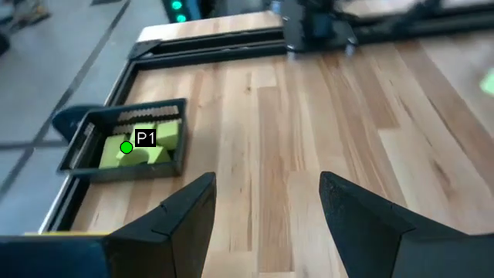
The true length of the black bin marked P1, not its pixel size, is 15.8 cm.
